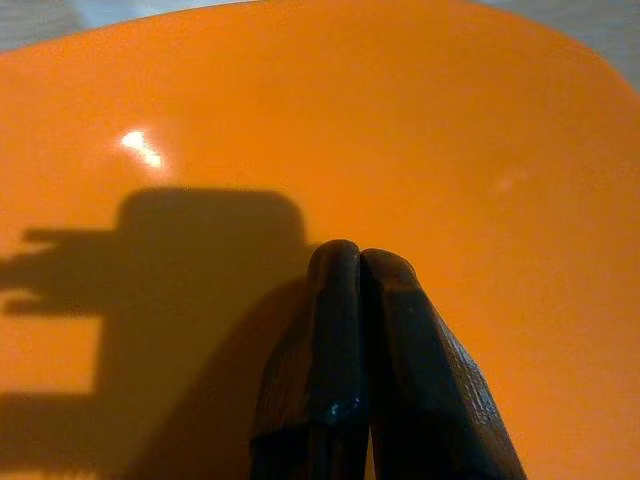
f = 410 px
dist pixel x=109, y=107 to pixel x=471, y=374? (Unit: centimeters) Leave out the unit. 11.5
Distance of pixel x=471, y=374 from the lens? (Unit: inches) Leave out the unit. 2.5
